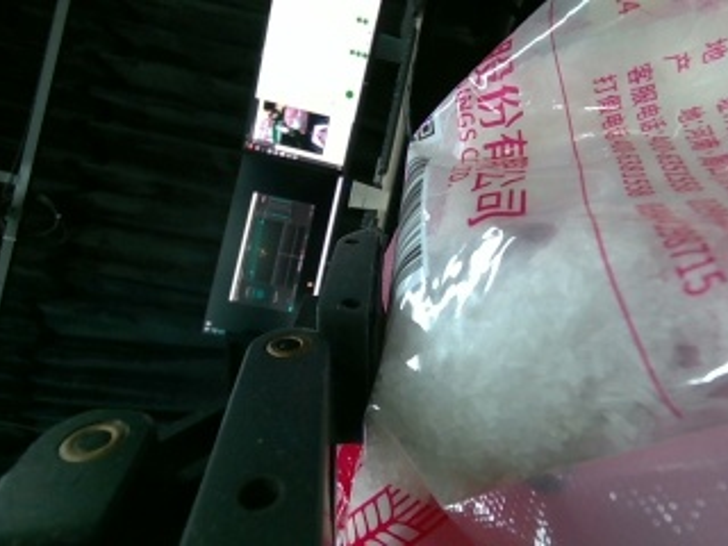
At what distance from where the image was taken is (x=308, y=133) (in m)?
1.624

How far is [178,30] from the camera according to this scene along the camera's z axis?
2.151m

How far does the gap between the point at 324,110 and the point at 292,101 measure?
0.349 ft

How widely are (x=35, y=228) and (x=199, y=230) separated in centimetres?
71.3

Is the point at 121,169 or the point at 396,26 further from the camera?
the point at 121,169

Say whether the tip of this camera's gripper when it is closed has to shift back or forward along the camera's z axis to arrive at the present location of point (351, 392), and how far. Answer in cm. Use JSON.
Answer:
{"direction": "back", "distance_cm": 2.5}

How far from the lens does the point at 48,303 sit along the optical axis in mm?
2254

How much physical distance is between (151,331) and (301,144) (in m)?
1.124

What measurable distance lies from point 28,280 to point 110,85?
91.1 cm

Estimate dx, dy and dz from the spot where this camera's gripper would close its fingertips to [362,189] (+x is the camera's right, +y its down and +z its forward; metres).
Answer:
(-0.020, -0.227, 1.240)

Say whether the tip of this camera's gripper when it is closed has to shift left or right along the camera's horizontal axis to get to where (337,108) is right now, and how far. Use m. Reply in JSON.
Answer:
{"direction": "left", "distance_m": 0.101}

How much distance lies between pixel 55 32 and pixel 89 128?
39.6cm

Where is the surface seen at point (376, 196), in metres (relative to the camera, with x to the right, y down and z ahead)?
(0.037, -0.205, 1.334)

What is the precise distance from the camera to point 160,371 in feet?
7.274

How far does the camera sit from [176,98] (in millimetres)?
2165

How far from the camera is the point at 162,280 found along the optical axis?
2.186 m

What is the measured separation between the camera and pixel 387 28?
160.7cm

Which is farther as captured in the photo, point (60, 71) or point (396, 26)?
point (60, 71)

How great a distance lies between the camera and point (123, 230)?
7.194ft

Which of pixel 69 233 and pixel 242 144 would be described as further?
pixel 69 233

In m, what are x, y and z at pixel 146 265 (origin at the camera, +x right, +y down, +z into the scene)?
(-0.916, -0.033, 2.189)

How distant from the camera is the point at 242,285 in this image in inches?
65.39

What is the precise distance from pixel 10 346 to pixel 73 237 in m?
0.554

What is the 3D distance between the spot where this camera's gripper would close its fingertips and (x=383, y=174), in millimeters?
1282

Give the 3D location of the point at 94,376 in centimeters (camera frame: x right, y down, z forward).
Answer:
(-116.1, 45.0, 224.7)
